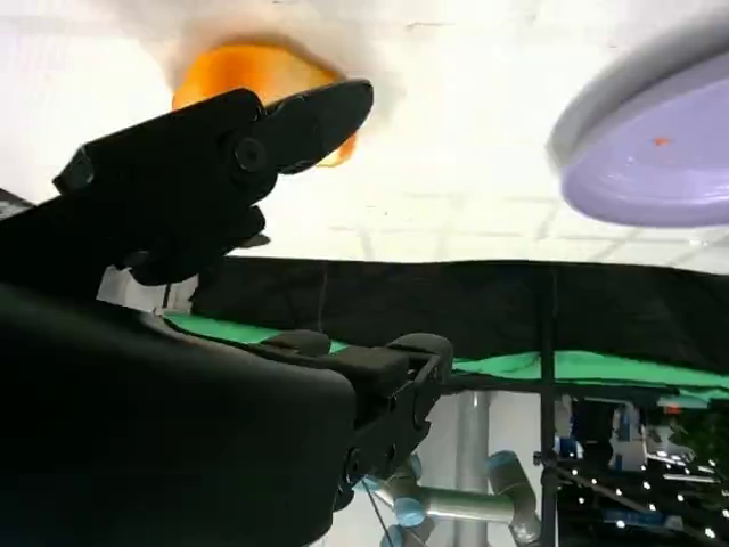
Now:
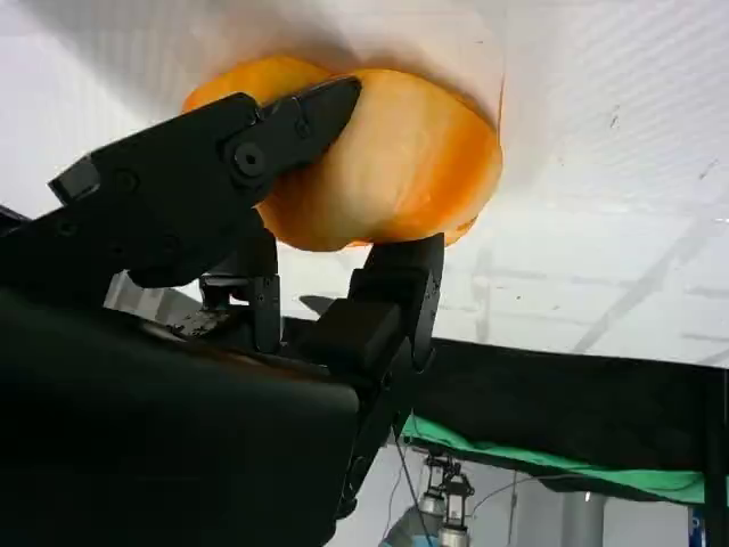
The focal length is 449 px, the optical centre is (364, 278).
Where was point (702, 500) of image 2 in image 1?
[539, 376]
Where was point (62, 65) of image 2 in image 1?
[55, 51]
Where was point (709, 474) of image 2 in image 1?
[544, 353]
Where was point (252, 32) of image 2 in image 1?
[204, 41]
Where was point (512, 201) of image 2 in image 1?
[368, 141]
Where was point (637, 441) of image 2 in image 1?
[494, 335]
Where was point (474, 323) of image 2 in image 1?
[360, 242]
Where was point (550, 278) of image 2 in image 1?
[403, 196]
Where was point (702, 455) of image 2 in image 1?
[538, 339]
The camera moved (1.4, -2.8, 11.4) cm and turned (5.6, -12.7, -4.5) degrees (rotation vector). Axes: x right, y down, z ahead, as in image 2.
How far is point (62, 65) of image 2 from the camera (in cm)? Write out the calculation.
In image 1: (55, 51)
Lens distortion: small
Corrected for the turn = (55, 51) rotated by (-5.6, 12.7, 4.5) degrees = (207, 108)
Disparity in x = 207 − 62 = 145 px
Pixels from centre = 207 − 364 = -157 px
Depth = (focal length × move right − pixels from centre × move ahead) ÷ disparity = (449 × 1.4 − (-157) × 11.4) ÷ 145 = (628.6 − (-1789.8)) ÷ 145 = 2418.4 ÷ 145 = 16.7 cm
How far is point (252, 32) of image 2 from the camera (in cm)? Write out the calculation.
In image 1: (204, 41)
Lens distortion: small
Corrected for the turn = (204, 41) rotated by (-5.6, 12.7, 4.5) degrees = (329, 97)
Disparity in x = 329 − 252 = 77 px
Pixels from centre = 329 − 364 = -35 px
Depth = (focal length × move right − pixels from centre × move ahead) ÷ disparity = (449 × 1.4 − (-35) × 11.4) ÷ 77 = (628.6 − (-399)) ÷ 77 = 1027.6 ÷ 77 = 13.3 cm
